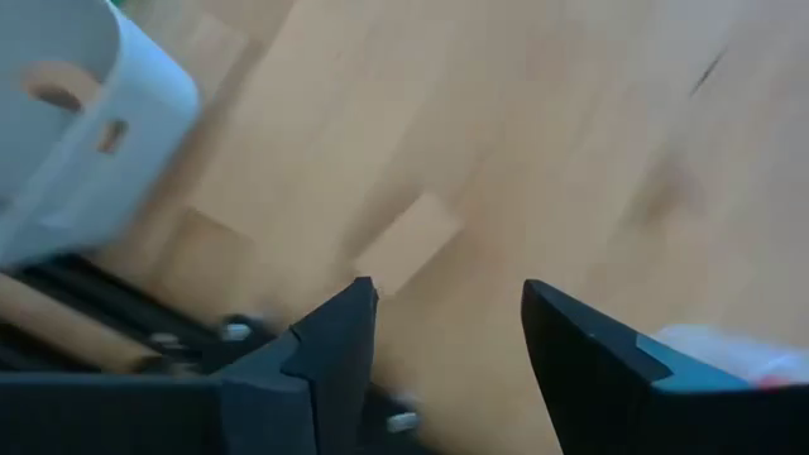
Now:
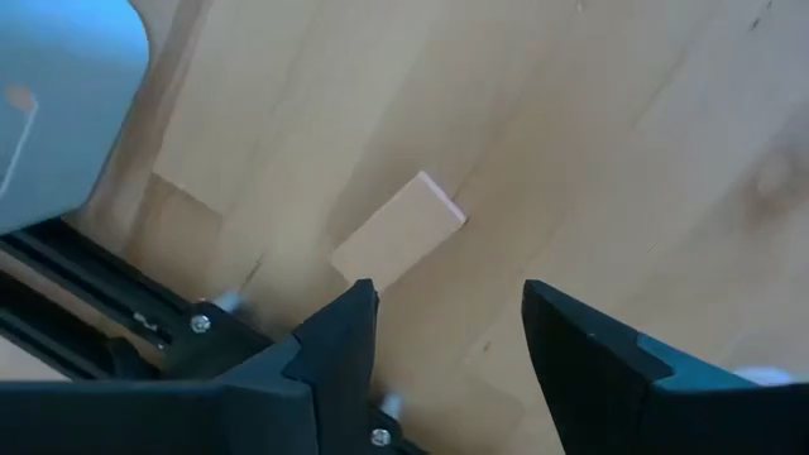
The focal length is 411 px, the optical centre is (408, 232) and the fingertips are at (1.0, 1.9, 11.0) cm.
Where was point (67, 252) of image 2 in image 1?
[93, 281]
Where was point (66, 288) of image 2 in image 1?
[89, 314]
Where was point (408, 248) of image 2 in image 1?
[415, 255]
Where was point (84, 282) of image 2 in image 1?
[108, 307]
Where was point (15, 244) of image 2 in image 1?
[40, 276]
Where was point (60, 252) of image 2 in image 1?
[85, 280]
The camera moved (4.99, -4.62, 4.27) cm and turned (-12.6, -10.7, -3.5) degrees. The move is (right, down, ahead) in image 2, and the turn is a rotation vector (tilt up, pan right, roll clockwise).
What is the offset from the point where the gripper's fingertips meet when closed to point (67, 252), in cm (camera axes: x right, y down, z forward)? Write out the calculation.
In image 1: (93, 281)
Lens distortion: small
With the camera's turn undone = (93, 281) rotated by (12.6, 10.7, 3.5) degrees = (201, 175)
Parallax in x = 201 − 67 = 134 px
Pixels from centre = 201 − 408 = -207 px
Depth = (focal length × move right − pixels from centre × move ahead) ÷ parallax = (411 × 4.99 − (-207) × 4.27) ÷ 134 = (2050.89 − (-883.89)) ÷ 134 = 2934.78 ÷ 134 = 21.9 cm
Right of the camera ≈ -18.5 cm
Down from the camera ≈ 1.1 cm
Offset = (right, down, depth) − fingertips = (-18.5, 1.1, 21.9) − (1.0, 1.9, 11.0) = (-19.5, -0.8, 10.9) cm
If I closed now, would that point be between the fingertips? no
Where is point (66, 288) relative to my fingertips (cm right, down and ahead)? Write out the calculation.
In image 1: (89, 314)
Lens distortion: small
With the camera's turn undone = (89, 314) rotated by (12.6, 10.7, 3.5) degrees = (200, 203)
Parallax in x = 200 − 66 = 134 px
Pixels from centre = 200 − 408 = -208 px
Depth = (focal length × move right − pixels from centre × move ahead) ÷ parallax = (411 × 4.99 − (-208) × 4.27) ÷ 134 = (2050.89 − (-888.16)) ÷ 134 = 2939.05 ÷ 134 = 21.9 cm
Right of the camera ≈ -18.5 cm
Down from the camera ≈ 3.1 cm
Offset = (right, down, depth) − fingertips = (-18.5, 3.1, 21.9) − (1.0, 1.9, 11.0) = (-19.5, 1.2, 10.9) cm
If I closed now, would that point be between the fingertips? no
